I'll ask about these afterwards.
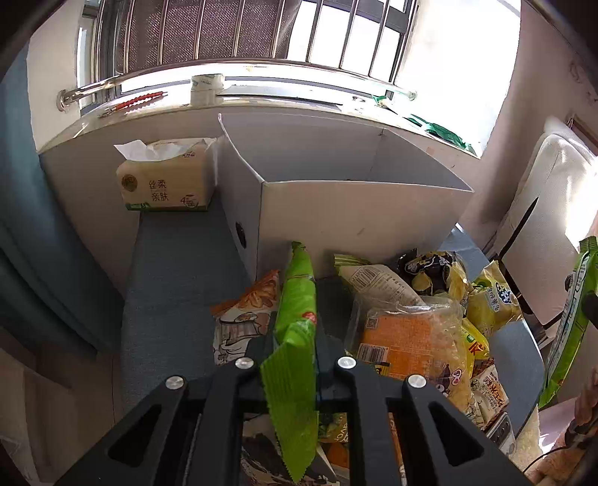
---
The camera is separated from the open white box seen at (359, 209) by 7.3 in.
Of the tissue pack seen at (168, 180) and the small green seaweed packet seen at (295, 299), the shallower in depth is the small green seaweed packet.
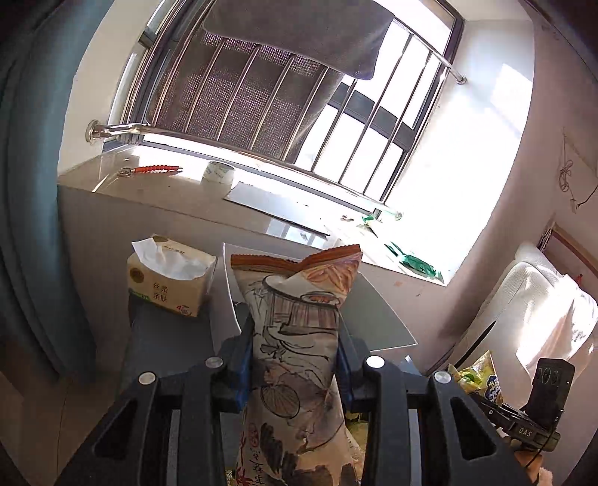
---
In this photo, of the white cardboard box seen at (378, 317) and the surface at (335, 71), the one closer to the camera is the white cardboard box seen at (378, 317).
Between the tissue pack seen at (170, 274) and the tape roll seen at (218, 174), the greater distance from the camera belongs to the tape roll.
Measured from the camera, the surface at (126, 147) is 24.1 in away.
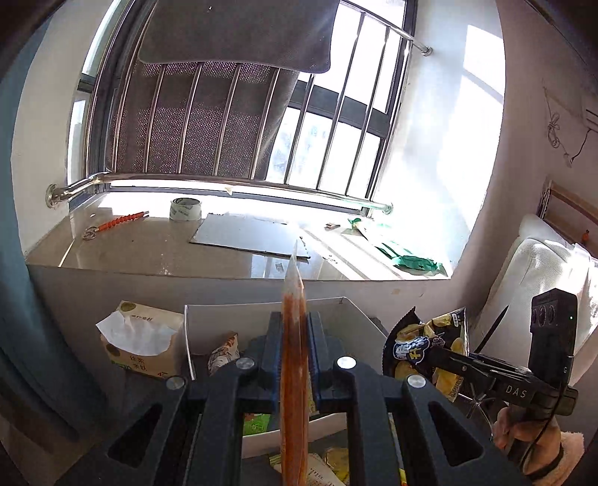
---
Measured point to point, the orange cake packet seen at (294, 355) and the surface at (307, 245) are 20.5 in apart.
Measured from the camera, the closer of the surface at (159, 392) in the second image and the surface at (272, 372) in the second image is the surface at (159, 392) in the second image.
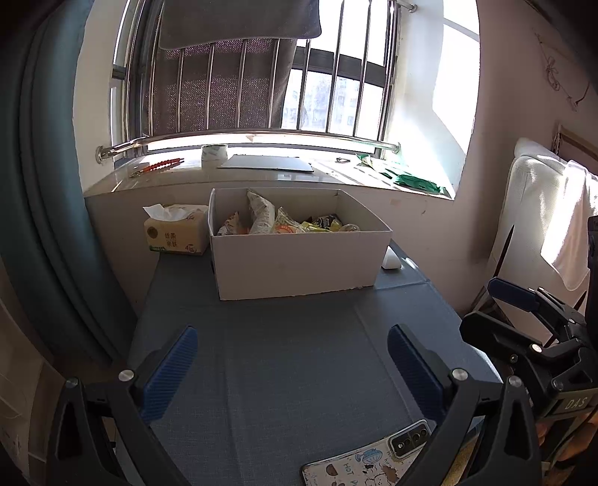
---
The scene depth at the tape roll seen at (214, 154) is 27.2 in.
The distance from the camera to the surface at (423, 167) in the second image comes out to 35.6 in.
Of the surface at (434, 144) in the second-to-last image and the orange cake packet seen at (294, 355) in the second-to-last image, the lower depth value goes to the orange cake packet seen at (294, 355) in the second-to-last image.
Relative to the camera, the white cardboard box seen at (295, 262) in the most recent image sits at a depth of 13.4 in.
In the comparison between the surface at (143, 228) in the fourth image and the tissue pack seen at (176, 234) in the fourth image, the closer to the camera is the tissue pack seen at (176, 234) in the fourth image.
